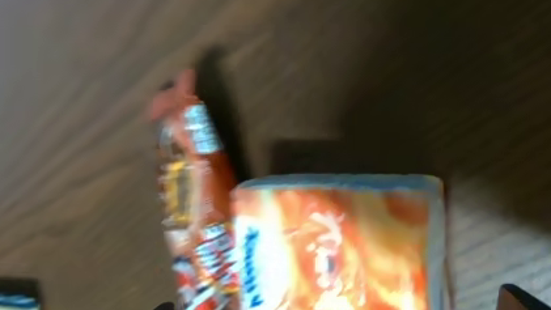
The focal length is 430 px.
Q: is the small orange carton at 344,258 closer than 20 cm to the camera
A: Yes
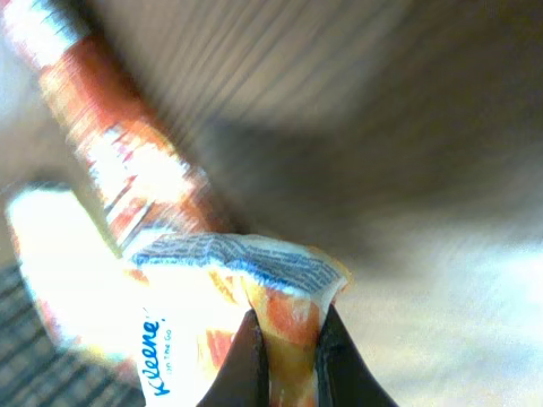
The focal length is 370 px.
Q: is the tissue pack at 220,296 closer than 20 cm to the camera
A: Yes
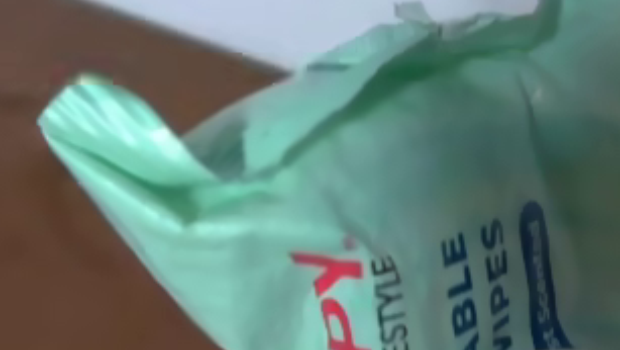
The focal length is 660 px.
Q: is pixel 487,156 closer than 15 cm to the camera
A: Yes
